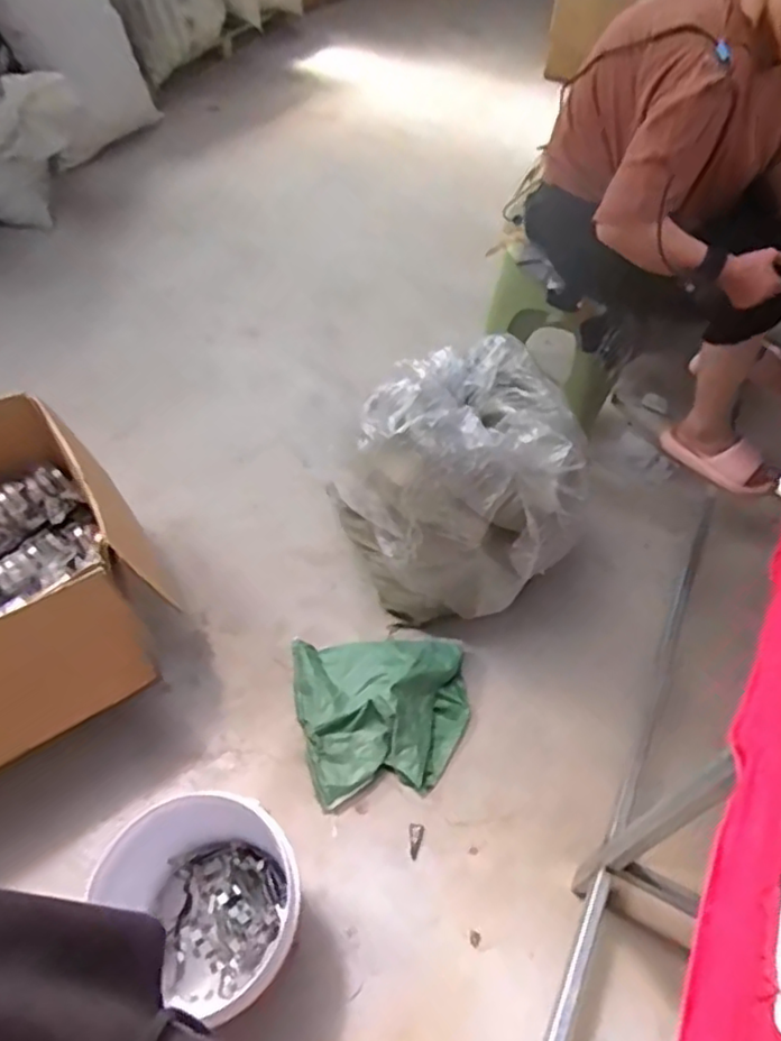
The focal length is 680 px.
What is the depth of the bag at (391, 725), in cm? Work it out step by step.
Opposite edges: (296, 715), (470, 715)
Real size: about 32.2 cm
Apparent size = 470 - 296 = 174 px
Distance from the camera = focal length * real size / apparent size = 680 * 32.2 / 174 = 125.8 cm
